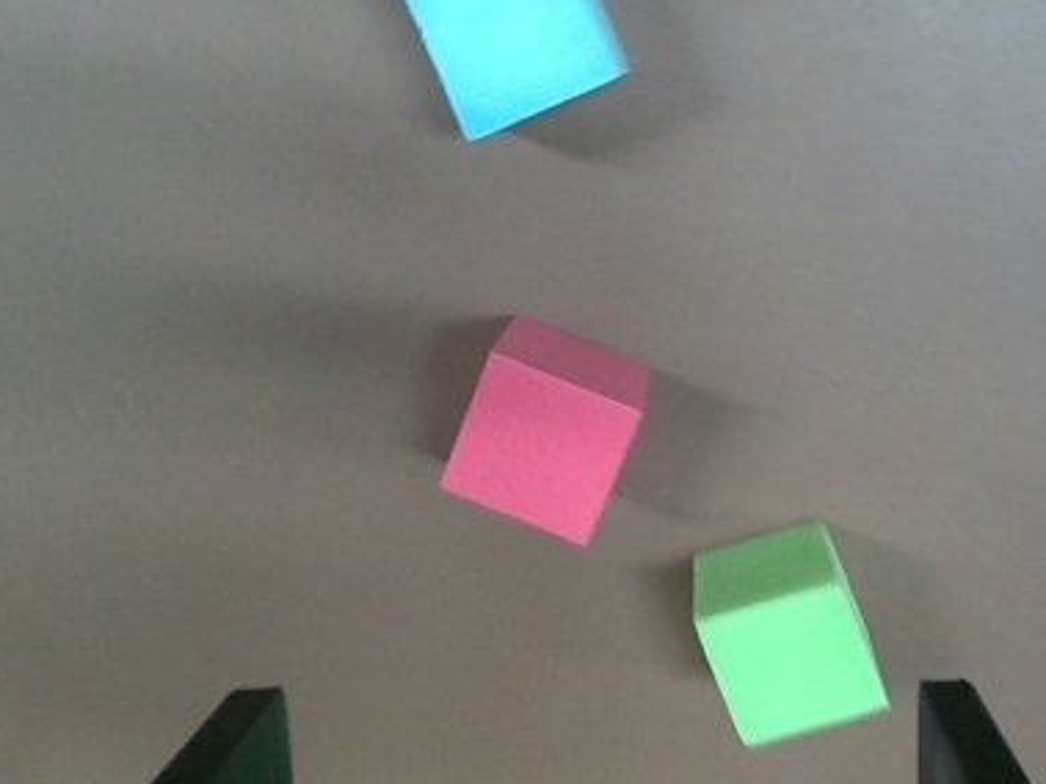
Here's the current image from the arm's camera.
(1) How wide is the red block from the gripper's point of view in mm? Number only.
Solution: 62
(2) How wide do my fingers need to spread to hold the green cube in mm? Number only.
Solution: 61
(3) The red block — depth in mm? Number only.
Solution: 400
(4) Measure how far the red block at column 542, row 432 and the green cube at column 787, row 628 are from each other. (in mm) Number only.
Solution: 121
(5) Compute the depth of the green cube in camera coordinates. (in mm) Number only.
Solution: 410
